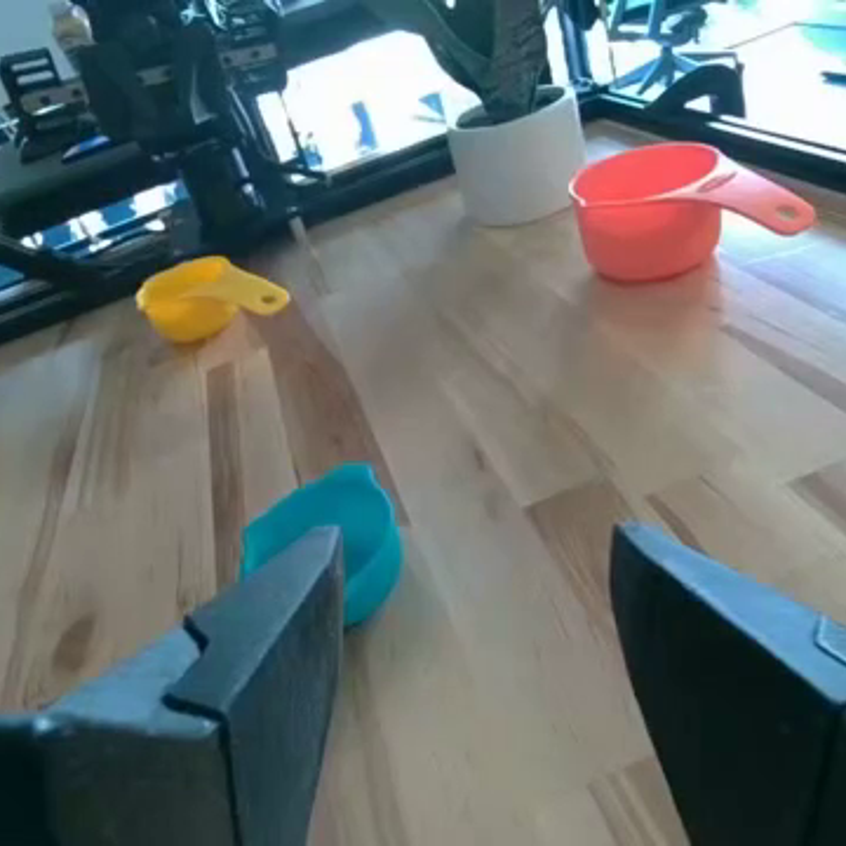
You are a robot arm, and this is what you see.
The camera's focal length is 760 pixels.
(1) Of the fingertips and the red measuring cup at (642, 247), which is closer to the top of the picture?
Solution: the red measuring cup at (642, 247)
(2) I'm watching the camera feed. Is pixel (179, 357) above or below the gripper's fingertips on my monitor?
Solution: above
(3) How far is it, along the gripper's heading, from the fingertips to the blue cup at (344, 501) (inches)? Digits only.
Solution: 7.0
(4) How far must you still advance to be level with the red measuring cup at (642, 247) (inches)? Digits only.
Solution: 13.2
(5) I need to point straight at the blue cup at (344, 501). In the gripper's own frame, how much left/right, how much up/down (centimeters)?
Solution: left: 4.0; down: 7.8
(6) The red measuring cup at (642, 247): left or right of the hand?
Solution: right
